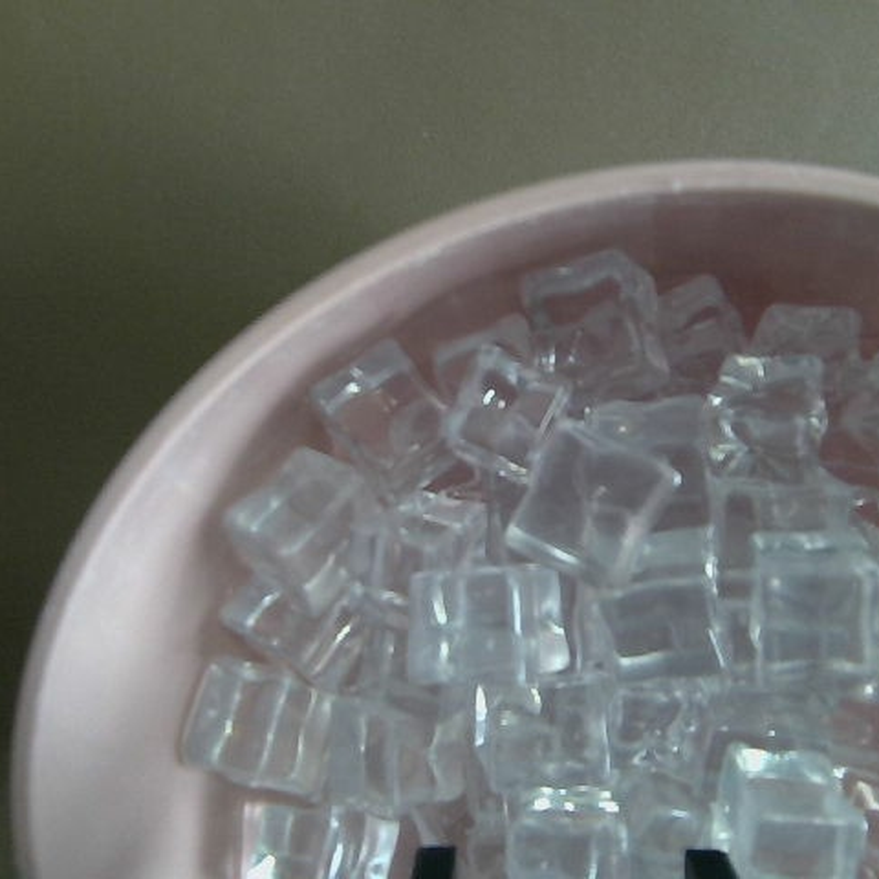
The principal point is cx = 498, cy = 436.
Input: In the camera's frame, with x right, y down, z forward, what is the (x, y, z) position of the ice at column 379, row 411 in inches?
Output: (-0.9, -0.2, 6.7)
